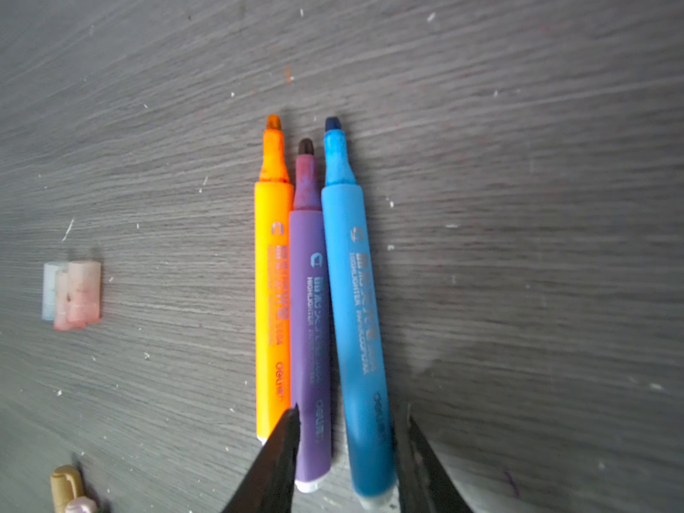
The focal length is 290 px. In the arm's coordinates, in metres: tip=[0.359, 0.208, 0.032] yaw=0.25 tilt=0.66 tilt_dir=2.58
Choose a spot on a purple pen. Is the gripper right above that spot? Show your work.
Purple pen: at (310, 332)
Going straight down, the gripper lands at: (345, 422)
Gap right in the image ≈ -0.015 m
Gap up in the image ≈ 0.026 m
Image right, in the arm's axes = (cos(yaw), sin(yaw)) = (cos(0.25), sin(0.25)) = (0.969, 0.247)
Image up, in the arm's axes = (-sin(yaw), cos(yaw)) = (-0.247, 0.969)
Move = gap right × image right + gap up × image up = -0.015 × (0.969, 0.247) + 0.026 × (-0.247, 0.969) = (-0.021, 0.021) m
Target = tip + move = (0.359, 0.208) + (-0.021, 0.021) = (0.338, 0.229) m
Distance to move = √((-0.021)² + 0.021²) = 0.030 m
Lined up (within 0.02 m)? 0.030 ≥ 0.02, so no
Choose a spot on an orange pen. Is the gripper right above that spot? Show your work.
Orange pen: at (272, 311)
Going straight down, the gripper lands at: (345, 422)
Gap right in the image ≈ -0.031 m
Gap up in the image ≈ 0.032 m
Image right, in the arm's axes = (cos(yaw), sin(yaw)) = (cos(0.25), sin(0.25)) = (0.969, 0.247)
Image up, in the arm's axes = (-sin(yaw), cos(yaw)) = (-0.247, 0.969)
Move = gap right × image right + gap up × image up = -0.031 × (0.969, 0.247) + 0.032 × (-0.247, 0.969) = (-0.038, 0.023) m
Target = tip + move = (0.359, 0.208) + (-0.038, 0.023) = (0.321, 0.231) m
Distance to move = √((-0.038)² + 0.023²) = 0.044 m
Lined up (within 0.02 m)? 0.044 ≥ 0.02, so no
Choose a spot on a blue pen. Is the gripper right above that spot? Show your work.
Blue pen: at (357, 332)
Going straight down, the gripper lands at: (345, 422)
Gap right in the image ≈ 0.004 m
Gap up in the image ≈ 0.028 m
Image right, in the arm's axes = (cos(yaw), sin(yaw)) = (cos(0.25), sin(0.25)) = (0.969, 0.247)
Image up, in the arm's axes = (-sin(yaw), cos(yaw)) = (-0.247, 0.969)
Move = gap right × image right + gap up × image up = 0.004 × (0.969, 0.247) + 0.028 × (-0.247, 0.969) = (-0.003, 0.028) m
Target = tip + move = (0.359, 0.208) + (-0.003, 0.028) = (0.356, 0.236) m
Distance to move = √((-0.003)² + 0.028²) = 0.028 m
Lined up (within 0.02 m)? 0.028 ≥ 0.02, so no
